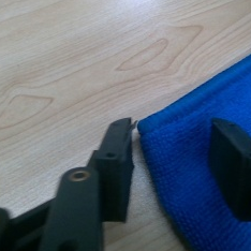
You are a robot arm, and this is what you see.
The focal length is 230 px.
- distance from camera to the surface at (x=214, y=87): 106 millimetres.
- lens-to-surface at (x=185, y=174) distance: 90 millimetres.
- range to the surface at (x=241, y=202): 69 millimetres.
- farther one between the surface at (x=93, y=52) and the surface at (x=198, y=183): The surface at (x=93, y=52).
- the surface at (x=21, y=130) distance from viewpoint: 118 millimetres.
- the surface at (x=21, y=130)–the surface at (x=241, y=202) distance: 102 millimetres.
- the surface at (x=93, y=12) observed depth: 147 millimetres.
